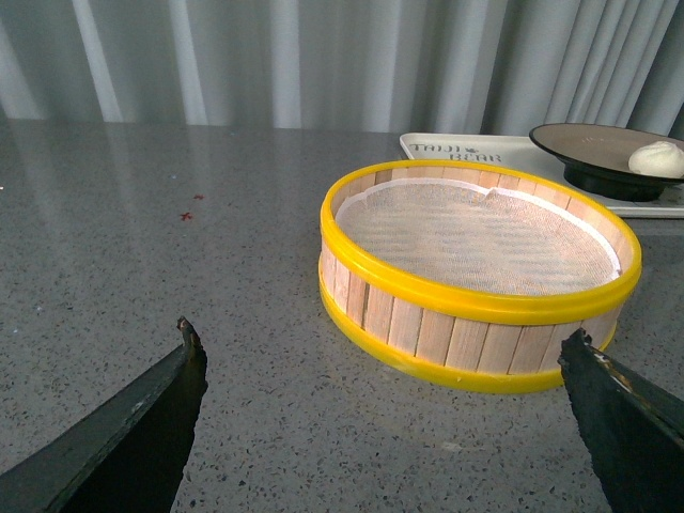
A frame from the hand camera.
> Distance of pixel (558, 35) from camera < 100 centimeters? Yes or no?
yes
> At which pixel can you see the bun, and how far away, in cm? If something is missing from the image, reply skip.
(657, 159), 47.6 centimeters
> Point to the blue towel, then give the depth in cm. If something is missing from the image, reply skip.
skip
